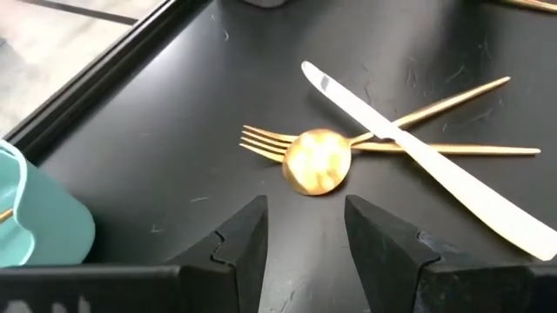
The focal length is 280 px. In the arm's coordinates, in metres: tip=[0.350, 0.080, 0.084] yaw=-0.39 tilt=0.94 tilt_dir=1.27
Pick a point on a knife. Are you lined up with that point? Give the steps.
Knife: at (517, 226)
Spot straight below the gripper: (314, 263)
Error right in the image ≈ 0.124 m
Error up in the image ≈ 0.015 m
Image right, in the arm's axes = (cos(yaw), sin(yaw)) = (cos(-0.39), sin(-0.39)) = (0.925, -0.380)
Image up, in the arm's axes = (-sin(yaw), cos(yaw)) = (0.380, 0.925)
Move = error right × image right + error up × image up = 0.124 × (0.925, -0.380) + 0.015 × (0.380, 0.925) = (0.120, -0.033) m
Target = tip + move = (0.350, 0.080) + (0.120, -0.033) = (0.470, 0.047) m
Distance to move = √(0.120² + (-0.033)²) = 0.124 m
Lined up (within 0.02 m)? 0.124 ≥ 0.02, so no
